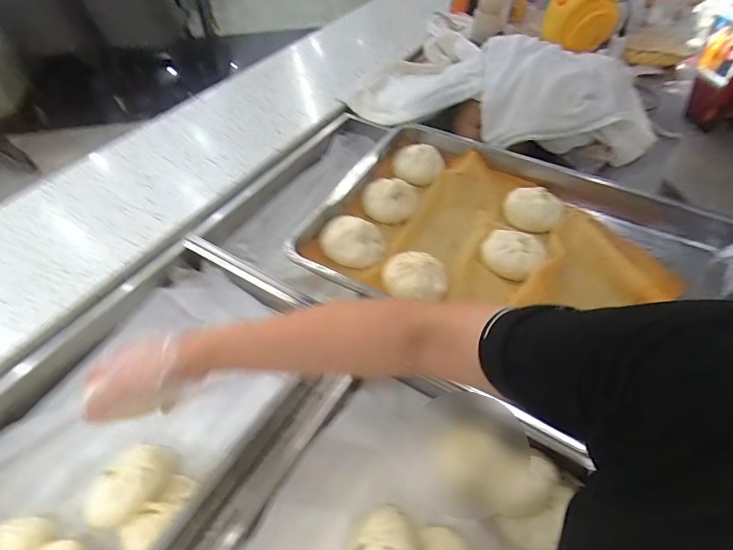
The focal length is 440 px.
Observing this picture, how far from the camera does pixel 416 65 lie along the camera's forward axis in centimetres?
110.9

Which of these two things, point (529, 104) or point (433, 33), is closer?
point (529, 104)

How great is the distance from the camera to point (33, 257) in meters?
0.704

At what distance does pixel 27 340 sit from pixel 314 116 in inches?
28.03

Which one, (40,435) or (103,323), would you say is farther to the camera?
(103,323)

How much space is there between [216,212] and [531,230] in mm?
540

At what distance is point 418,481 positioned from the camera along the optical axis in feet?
1.660

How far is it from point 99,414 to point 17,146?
2.545m

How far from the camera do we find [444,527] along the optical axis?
1.547 ft

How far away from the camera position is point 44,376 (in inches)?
22.78

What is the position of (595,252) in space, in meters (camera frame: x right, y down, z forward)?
(0.343, -0.034, 0.654)

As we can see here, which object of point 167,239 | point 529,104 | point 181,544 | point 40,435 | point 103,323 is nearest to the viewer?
point 181,544

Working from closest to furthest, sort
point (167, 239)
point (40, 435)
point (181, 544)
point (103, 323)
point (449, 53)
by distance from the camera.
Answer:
point (181, 544) < point (40, 435) < point (103, 323) < point (167, 239) < point (449, 53)

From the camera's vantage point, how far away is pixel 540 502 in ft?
1.544

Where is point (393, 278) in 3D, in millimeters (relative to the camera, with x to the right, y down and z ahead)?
(37, 5, 600)

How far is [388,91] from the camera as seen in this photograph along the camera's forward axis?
3.469 feet

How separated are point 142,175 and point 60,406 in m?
0.451

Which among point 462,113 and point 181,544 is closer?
point 181,544

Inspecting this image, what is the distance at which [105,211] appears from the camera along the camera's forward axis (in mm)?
771

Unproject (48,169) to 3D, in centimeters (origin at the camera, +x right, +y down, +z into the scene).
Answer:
(-167.3, -55.4, 228.8)

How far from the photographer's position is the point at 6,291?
25.87 inches

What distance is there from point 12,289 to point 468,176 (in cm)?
74.2

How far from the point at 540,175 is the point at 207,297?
0.578m
